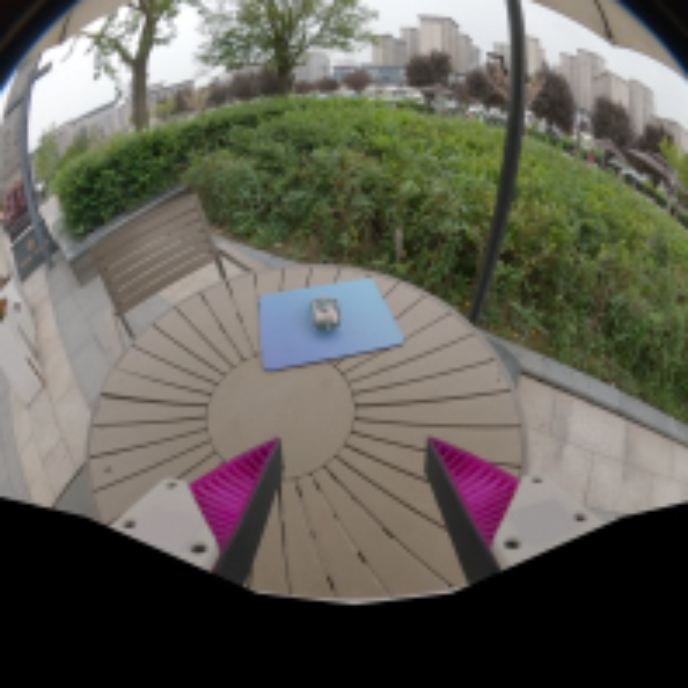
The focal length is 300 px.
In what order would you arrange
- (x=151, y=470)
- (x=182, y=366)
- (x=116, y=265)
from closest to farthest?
(x=151, y=470) < (x=182, y=366) < (x=116, y=265)

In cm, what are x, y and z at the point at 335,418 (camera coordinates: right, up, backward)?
(-1.4, -11.5, -46.0)

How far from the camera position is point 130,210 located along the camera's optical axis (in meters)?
2.456

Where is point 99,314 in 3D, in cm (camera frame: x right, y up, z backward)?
(-198.5, 20.5, -183.0)

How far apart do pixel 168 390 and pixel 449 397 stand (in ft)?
1.634

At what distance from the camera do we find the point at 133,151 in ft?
6.879

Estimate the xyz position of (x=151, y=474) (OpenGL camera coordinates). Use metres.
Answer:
(-0.311, -0.213, -0.380)

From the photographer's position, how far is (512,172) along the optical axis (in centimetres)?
64.8

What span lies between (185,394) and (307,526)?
0.311 m

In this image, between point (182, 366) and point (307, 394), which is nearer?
point (307, 394)

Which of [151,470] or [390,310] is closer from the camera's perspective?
[151,470]

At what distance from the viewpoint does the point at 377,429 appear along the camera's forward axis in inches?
17.49

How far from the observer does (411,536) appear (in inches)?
13.00

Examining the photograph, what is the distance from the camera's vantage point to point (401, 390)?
490mm

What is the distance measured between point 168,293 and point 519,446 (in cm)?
230.9

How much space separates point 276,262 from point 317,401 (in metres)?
1.846

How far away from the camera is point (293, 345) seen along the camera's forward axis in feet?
1.834

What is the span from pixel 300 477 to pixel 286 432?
76 mm

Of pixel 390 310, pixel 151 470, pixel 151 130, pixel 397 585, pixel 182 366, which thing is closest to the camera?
pixel 397 585

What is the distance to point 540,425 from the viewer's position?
1.209 metres

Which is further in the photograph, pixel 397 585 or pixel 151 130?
pixel 151 130

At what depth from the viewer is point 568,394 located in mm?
1309

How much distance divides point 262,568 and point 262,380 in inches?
12.29
